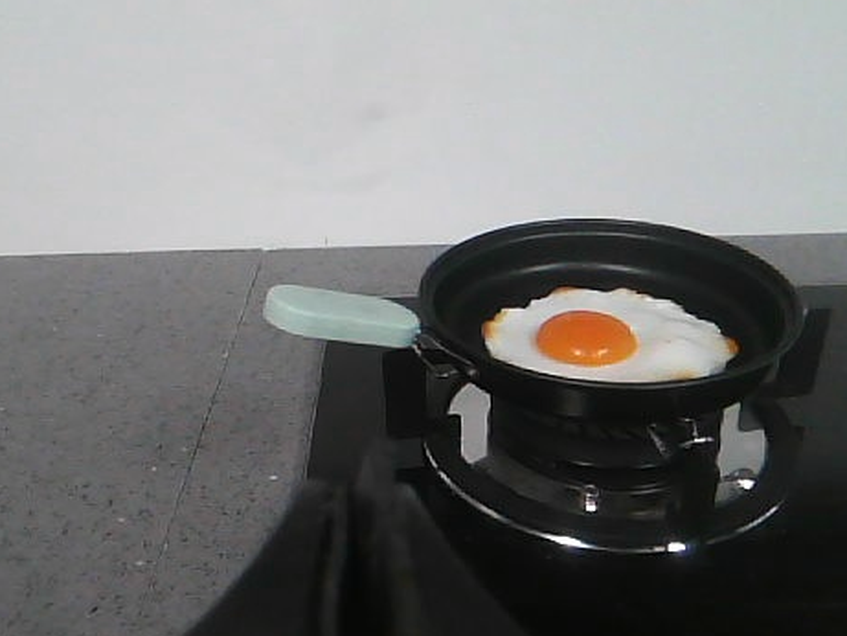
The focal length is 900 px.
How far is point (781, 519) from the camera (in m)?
0.40
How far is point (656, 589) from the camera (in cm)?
36.3
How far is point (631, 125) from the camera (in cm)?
65.3
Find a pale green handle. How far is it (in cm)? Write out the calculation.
Position in the image: (315, 313)
Edge pixels: (266, 306), (417, 327)
Size in the image = sqrt((417 - 266)^2 + (327 - 306)^2) = 152 px
Actual size: about 6.2 cm
Distance from the camera = focal length * actual size / size in the image = 900 * 6.2 / 152 = 36.7 cm
